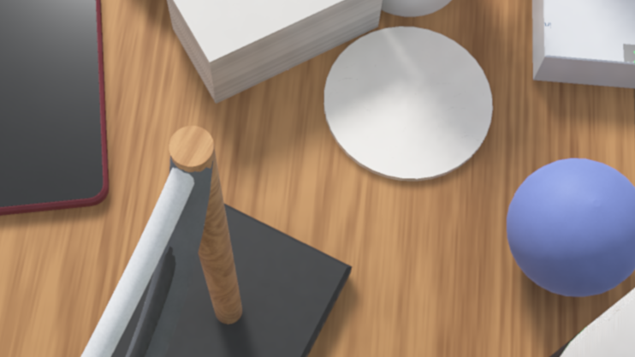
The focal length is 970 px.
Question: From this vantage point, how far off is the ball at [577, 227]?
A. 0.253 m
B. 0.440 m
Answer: B.

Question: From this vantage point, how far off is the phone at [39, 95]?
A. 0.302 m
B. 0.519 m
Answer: B.

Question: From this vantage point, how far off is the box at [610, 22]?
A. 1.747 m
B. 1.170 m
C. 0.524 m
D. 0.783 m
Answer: C.

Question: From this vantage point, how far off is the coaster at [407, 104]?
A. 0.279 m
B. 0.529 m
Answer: B.

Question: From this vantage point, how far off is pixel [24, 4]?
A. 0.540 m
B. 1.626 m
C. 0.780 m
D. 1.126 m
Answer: A.

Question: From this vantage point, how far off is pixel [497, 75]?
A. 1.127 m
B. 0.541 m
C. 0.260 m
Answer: B.

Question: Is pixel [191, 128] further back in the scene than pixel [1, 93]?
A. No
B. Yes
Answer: A.

